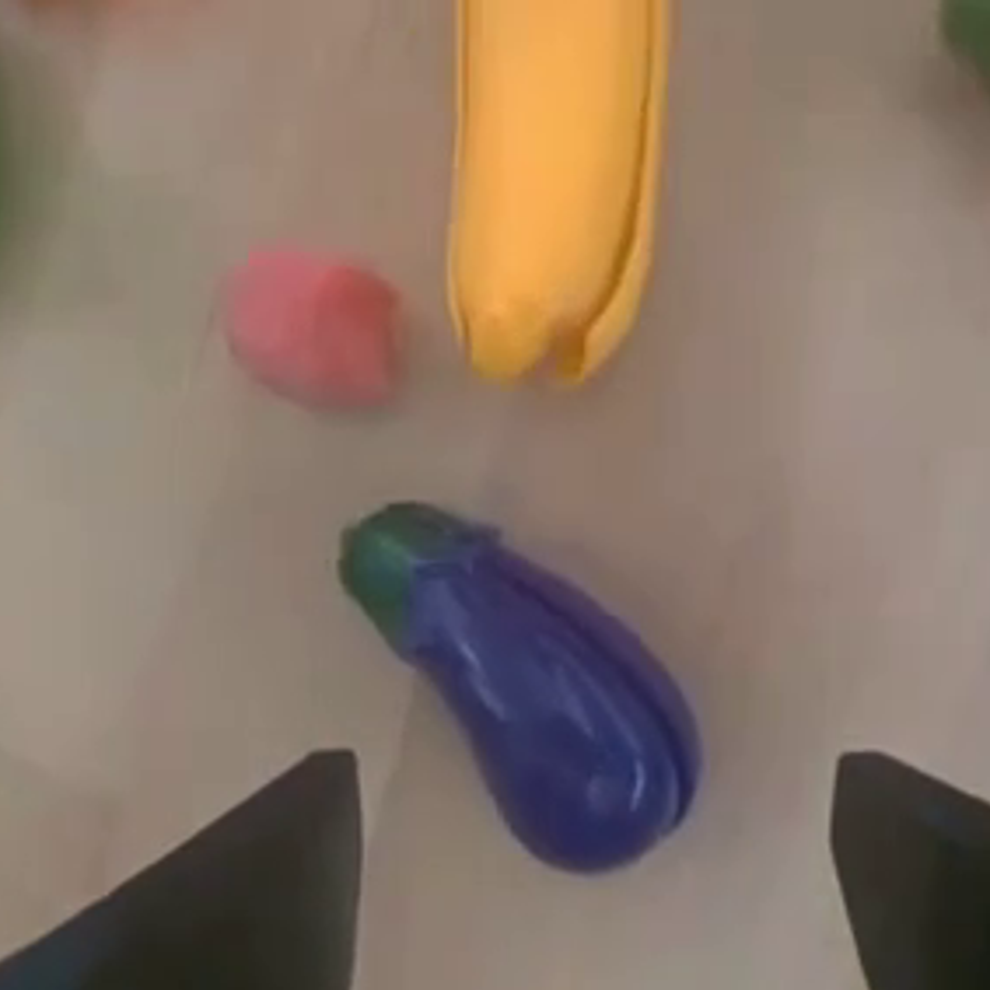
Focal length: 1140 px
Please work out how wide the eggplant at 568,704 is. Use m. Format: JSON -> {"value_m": 0.031}
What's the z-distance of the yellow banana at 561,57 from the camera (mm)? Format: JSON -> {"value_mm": 171}
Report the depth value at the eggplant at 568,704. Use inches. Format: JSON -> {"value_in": 7.2}
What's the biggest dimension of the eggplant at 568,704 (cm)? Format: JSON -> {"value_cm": 7.1}
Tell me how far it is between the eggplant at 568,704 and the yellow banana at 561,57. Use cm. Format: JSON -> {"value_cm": 9.9}
